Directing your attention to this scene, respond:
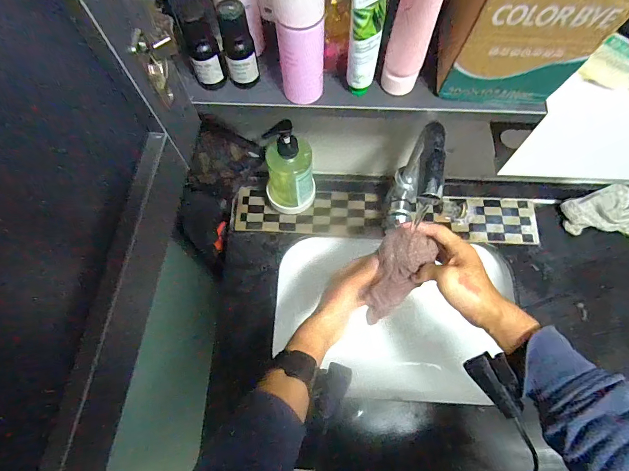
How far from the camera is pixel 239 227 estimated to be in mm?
693

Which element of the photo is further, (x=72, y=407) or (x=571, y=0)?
(x=571, y=0)

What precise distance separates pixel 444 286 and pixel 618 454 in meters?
0.213

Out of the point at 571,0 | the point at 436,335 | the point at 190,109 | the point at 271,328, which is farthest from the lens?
the point at 436,335

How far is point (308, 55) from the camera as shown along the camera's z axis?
1.007 feet

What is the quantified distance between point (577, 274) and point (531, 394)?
0.392m

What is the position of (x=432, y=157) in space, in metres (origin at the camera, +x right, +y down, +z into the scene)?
(0.129, -0.084, 0.394)

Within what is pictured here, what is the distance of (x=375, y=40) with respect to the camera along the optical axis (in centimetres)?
30.5

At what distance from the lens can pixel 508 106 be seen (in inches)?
13.73

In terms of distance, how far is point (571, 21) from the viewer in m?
0.264

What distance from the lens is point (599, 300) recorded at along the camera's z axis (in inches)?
24.81

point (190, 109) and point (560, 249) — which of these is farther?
point (560, 249)

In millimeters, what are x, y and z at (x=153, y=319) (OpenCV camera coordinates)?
(-270, 142, 574)

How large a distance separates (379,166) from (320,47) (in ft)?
1.134

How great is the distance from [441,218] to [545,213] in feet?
0.670

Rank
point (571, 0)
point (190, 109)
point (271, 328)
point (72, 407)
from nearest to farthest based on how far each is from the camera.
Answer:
1. point (72, 407)
2. point (571, 0)
3. point (190, 109)
4. point (271, 328)

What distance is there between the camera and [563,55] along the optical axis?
0.295 meters

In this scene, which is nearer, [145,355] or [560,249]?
[145,355]

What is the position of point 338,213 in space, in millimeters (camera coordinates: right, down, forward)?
(47, -42, 704)

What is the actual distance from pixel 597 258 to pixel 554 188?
0.495 ft

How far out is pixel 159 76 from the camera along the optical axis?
0.953ft

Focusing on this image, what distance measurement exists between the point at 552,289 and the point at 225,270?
0.602 m

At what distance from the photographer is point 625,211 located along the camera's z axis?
661mm
